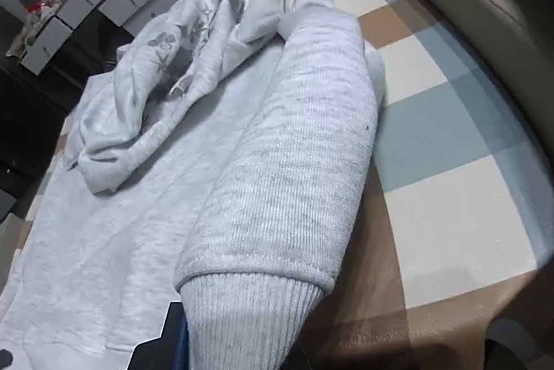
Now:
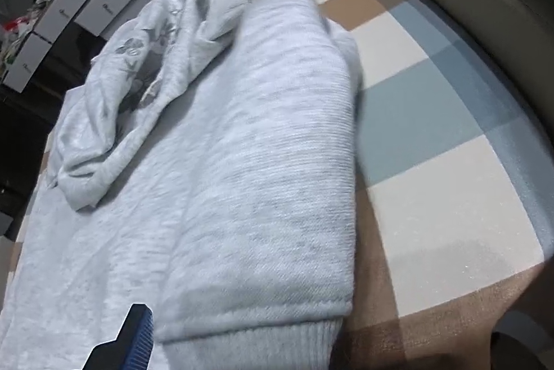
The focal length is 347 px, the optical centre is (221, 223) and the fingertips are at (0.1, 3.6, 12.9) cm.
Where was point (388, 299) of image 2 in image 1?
[397, 293]
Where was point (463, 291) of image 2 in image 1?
[462, 290]
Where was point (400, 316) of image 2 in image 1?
[407, 307]
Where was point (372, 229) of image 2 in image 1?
[386, 231]
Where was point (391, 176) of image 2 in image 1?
[405, 185]
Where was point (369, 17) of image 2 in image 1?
[396, 38]
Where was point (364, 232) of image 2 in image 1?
[377, 231]
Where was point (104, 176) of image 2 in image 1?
[129, 162]
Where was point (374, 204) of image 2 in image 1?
[389, 208]
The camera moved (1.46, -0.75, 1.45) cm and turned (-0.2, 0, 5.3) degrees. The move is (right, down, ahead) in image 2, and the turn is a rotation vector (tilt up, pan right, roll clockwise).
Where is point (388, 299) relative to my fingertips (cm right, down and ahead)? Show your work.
Same point in image 1: (397, 293)
Lens distortion: noticeable, but triangulation still works here
Corrected for the turn = (397, 293) rotated by (0.2, 0, -5.3) degrees = (403, 275)
Parallax in y = 275 − 299 = -24 px
Pixels from centre = 275 − 223 = 52 px
Depth = (focal length × move down − pixels from centre × move ahead) / parallax = (347 × (-0.75) − 52 × 1.45) / (-24) = (-260.25 − 75.4) / (-24) = -335.65 / (-24) = 14.0 cm
Right of the camera ≈ 7.5 cm
Down from the camera ≈ 3.4 cm
From the fingertips = (right, down, depth) − fingertips = (7.5, 3.4, 14.0) − (0.1, 3.6, 12.9) = (7.4, -0.2, 1.1) cm
If I closed now, would that point be between the fingertips? no
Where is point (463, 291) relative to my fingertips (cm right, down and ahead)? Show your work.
Same point in image 1: (462, 290)
Lens distortion: too large to triangulate
Estimated depth ≈ 10.9 cm
Right of the camera ≈ 9.4 cm
Down from the camera ≈ 2.7 cm
From the fingertips = (right, down, depth) − fingertips = (9.4, 2.7, 10.9) − (0.1, 3.6, 12.9) = (9.3, -0.9, -2.0) cm
If I closed now, would that point be between the fingertips? no
